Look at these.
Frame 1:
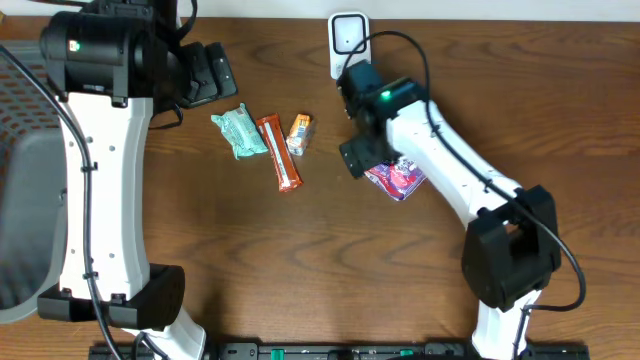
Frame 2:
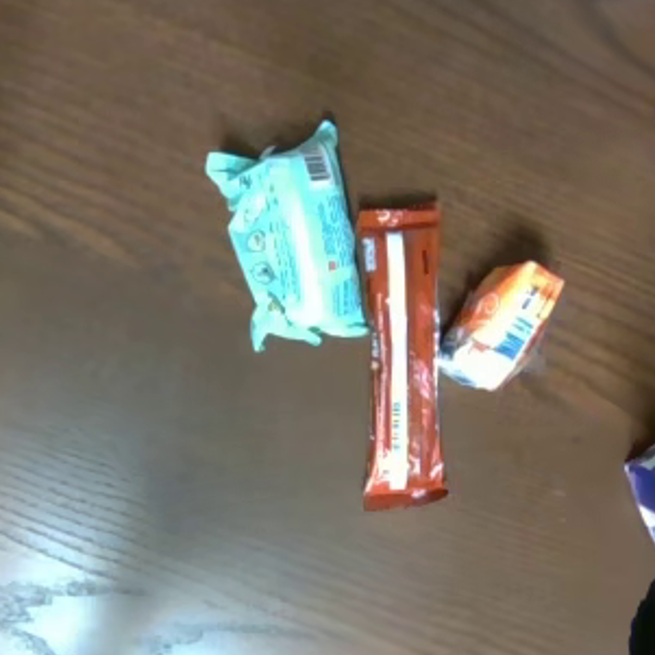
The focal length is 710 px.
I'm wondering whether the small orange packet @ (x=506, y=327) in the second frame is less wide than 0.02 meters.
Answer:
No
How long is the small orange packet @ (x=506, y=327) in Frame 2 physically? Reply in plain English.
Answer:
From one end to the other, the small orange packet @ (x=506, y=327) in Frame 2 is roughly 0.078 meters.
